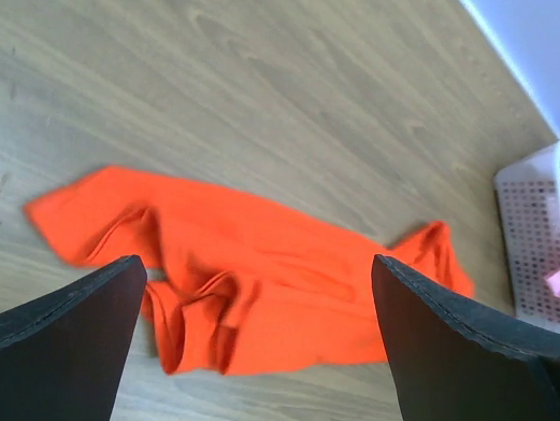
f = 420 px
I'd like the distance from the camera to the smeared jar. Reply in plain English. There isn't a smeared jar in this view.
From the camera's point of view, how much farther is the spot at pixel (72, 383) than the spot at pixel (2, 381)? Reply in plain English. Around 25 millimeters, I think.
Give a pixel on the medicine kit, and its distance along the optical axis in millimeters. The camera can't see the medicine kit from here.
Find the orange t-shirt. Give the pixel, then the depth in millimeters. (248, 277), 333 millimeters
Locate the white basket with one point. (535, 234)
